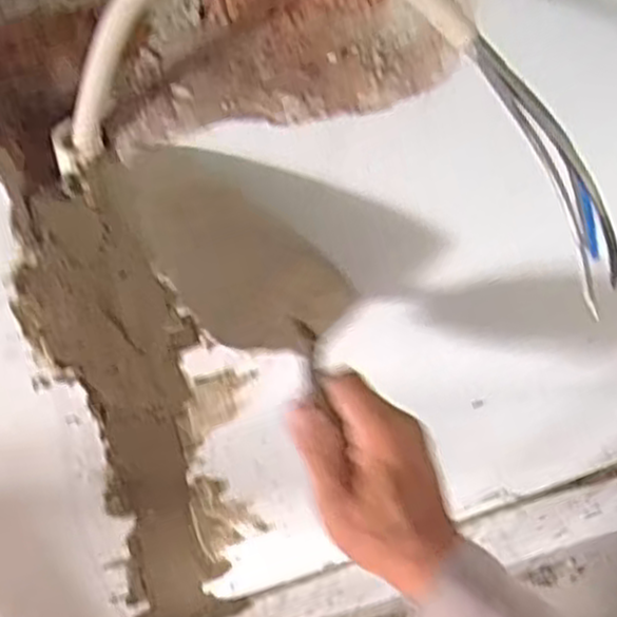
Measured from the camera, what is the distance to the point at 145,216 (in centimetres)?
39.3

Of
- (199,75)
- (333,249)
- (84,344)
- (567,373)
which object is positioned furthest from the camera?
(567,373)

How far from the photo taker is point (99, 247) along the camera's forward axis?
1.333 ft

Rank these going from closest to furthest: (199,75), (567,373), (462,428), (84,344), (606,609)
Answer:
(199,75) → (84,344) → (567,373) → (462,428) → (606,609)

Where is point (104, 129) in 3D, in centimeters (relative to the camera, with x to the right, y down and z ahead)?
(-8.9, -7.8, 36.7)

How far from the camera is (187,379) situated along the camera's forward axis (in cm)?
53.2

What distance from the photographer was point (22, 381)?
0.477m

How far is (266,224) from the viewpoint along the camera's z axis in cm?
39.9

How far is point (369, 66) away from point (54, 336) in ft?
0.726

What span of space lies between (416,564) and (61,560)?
1.446ft

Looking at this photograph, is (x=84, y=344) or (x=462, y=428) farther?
(x=462, y=428)

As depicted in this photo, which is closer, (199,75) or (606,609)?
(199,75)

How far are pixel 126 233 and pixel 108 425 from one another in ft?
0.643

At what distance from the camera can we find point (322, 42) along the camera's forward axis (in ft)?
1.290

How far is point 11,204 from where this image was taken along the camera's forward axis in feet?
1.199

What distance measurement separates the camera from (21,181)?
0.369 metres

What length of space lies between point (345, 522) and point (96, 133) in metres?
0.231

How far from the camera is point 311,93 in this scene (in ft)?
1.239

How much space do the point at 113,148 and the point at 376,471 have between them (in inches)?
8.31

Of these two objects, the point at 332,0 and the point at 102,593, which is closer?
the point at 332,0

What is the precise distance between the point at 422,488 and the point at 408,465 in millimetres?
19

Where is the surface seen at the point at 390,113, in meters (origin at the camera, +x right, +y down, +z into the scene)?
(0.038, -0.090, 0.390)

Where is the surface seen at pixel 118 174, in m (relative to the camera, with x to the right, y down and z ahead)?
(-0.084, -0.059, 0.369)
